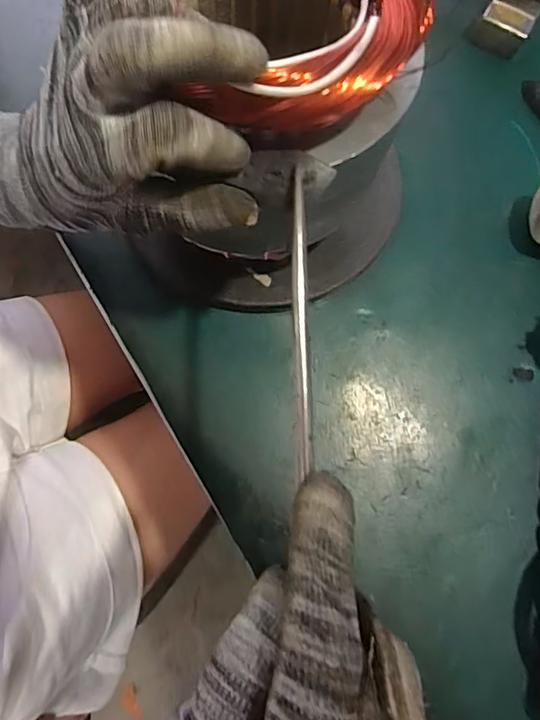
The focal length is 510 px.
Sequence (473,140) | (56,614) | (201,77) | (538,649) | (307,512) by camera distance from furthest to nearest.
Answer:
1. (56,614)
2. (473,140)
3. (538,649)
4. (307,512)
5. (201,77)

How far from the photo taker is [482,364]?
0.34m

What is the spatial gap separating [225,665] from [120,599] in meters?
0.33

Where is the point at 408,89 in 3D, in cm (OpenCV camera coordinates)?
(6.2, -12.1, 20.7)

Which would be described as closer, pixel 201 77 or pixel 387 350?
pixel 201 77

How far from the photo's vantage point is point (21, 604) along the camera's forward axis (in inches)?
16.55

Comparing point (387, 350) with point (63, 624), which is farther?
point (63, 624)

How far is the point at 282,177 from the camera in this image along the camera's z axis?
19.4 cm

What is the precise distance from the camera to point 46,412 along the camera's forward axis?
51.6cm

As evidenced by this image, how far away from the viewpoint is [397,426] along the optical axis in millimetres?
328

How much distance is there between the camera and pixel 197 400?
324 millimetres

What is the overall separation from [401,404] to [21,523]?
1.041ft

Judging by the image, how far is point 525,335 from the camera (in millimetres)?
341

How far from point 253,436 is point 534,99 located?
32.0 cm

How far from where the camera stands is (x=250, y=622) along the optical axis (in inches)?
6.96

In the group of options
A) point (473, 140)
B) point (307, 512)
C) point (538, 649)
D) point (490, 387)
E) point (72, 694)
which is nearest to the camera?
point (307, 512)

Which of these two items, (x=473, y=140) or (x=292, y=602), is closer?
(x=292, y=602)

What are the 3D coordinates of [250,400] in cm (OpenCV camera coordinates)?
(-1.3, 1.8, 32.5)

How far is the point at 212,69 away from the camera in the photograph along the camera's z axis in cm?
14.4

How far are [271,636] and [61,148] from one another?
0.17 m

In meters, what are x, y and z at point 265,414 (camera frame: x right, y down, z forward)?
(-0.004, 0.026, 0.322)

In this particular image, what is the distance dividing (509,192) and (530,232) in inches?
1.52
